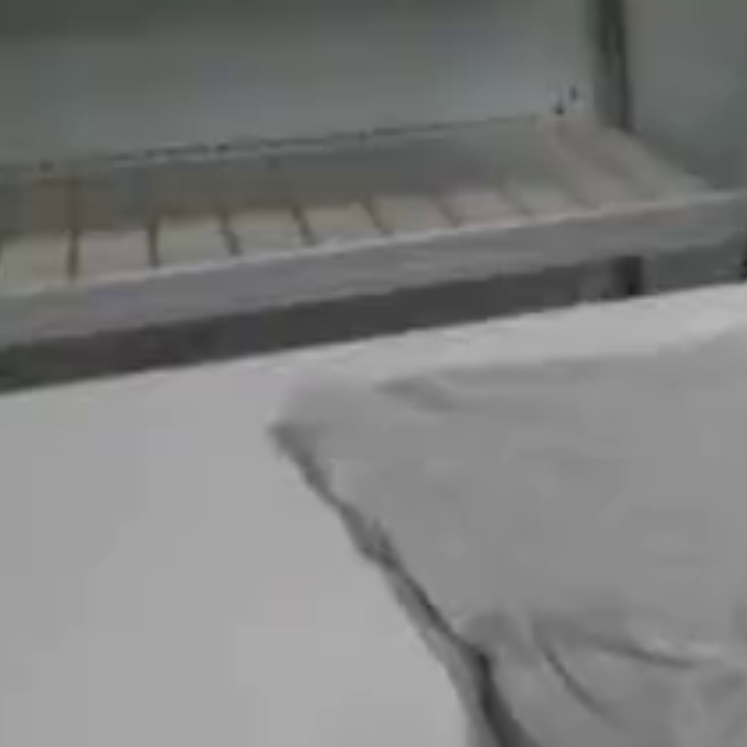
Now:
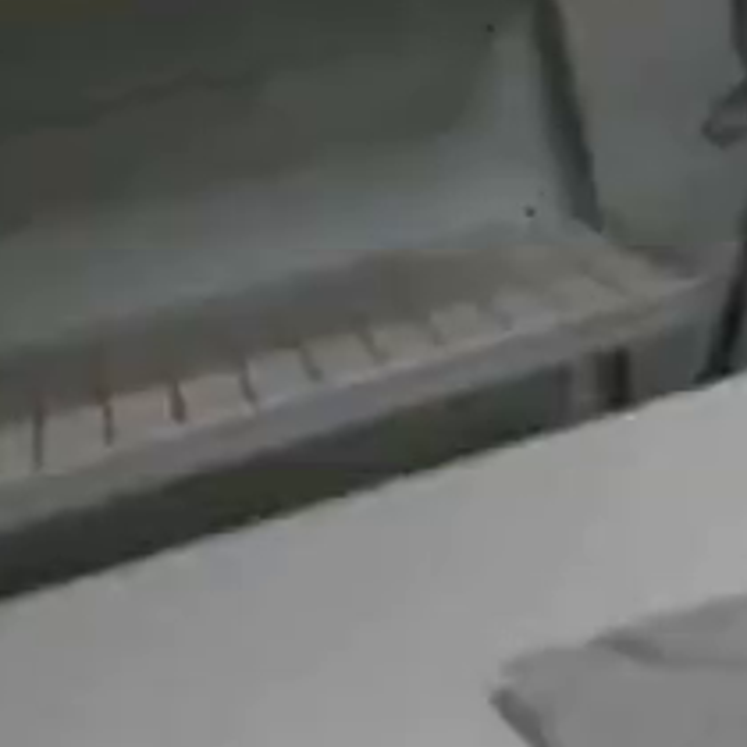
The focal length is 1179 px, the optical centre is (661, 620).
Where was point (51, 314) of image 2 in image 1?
[25, 140]
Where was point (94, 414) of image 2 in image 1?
[59, 248]
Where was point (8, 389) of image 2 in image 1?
out of view
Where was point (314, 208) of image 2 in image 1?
[329, 67]
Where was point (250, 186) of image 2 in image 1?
[261, 32]
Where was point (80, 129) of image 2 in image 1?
out of view
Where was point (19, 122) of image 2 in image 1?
out of view
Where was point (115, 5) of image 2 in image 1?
out of view
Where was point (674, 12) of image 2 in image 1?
out of view
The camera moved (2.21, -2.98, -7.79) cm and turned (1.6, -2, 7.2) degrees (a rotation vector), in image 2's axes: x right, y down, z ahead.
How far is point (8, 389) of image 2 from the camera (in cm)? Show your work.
Same point in image 1: out of view, so can't triangulate
Depth by eye ≈ 112.6 cm
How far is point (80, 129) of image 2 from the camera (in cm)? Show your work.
Same point in image 1: out of view, so can't triangulate
Depth by eye ≈ 115.2 cm
